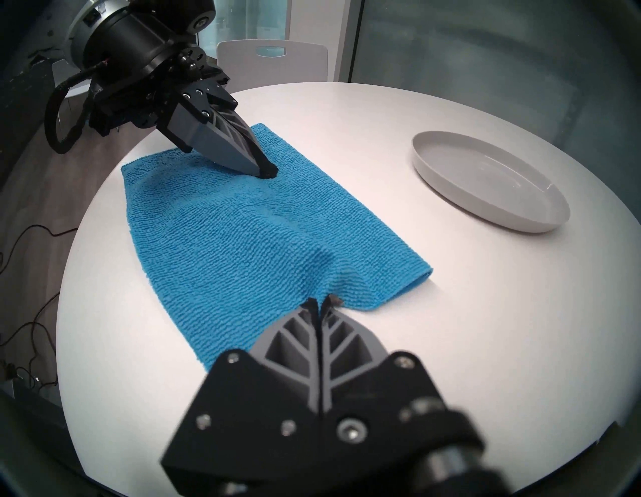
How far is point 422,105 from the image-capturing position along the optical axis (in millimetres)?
489

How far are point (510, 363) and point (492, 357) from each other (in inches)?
0.45

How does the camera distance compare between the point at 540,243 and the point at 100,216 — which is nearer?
the point at 100,216

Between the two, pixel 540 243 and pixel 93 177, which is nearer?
pixel 540 243

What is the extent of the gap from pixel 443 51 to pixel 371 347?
106.3cm

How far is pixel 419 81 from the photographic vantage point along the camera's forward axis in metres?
0.87

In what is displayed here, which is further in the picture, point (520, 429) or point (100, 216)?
point (100, 216)

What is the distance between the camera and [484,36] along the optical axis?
608mm

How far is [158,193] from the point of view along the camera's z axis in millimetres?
169

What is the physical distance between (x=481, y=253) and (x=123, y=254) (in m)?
0.24

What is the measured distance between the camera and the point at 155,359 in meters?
0.10

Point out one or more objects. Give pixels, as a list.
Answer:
- floor [31, 236]

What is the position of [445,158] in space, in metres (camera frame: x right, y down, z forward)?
(0.157, -0.102, 0.284)

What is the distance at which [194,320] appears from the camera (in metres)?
0.11

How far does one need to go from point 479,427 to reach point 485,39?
1.01 metres

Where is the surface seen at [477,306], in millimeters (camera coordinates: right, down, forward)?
(95, 39, 136)

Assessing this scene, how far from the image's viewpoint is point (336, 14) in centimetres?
92.5

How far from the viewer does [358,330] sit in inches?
3.44
